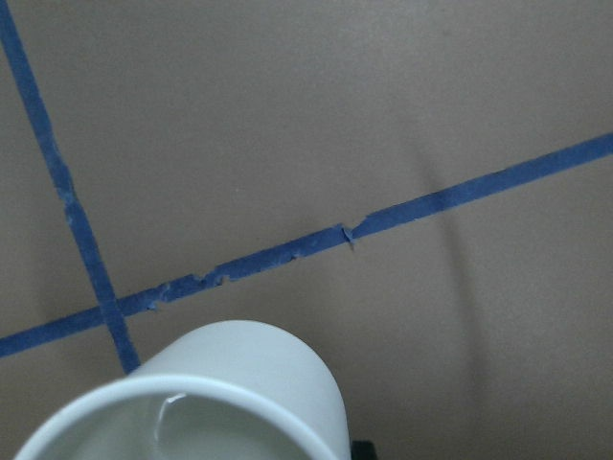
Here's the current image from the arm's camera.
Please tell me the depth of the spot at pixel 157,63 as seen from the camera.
Somewhere near 21.6 centimetres.
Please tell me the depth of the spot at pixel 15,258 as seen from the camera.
Somewhere near 22.4 centimetres.
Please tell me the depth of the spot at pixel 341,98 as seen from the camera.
Somewhere near 21.3 centimetres.
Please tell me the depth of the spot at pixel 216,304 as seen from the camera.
Somewhere near 22.1 centimetres.
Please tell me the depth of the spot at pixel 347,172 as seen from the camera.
Somewhere near 21.4 centimetres.
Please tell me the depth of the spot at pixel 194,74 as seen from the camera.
Somewhere near 21.5 centimetres.
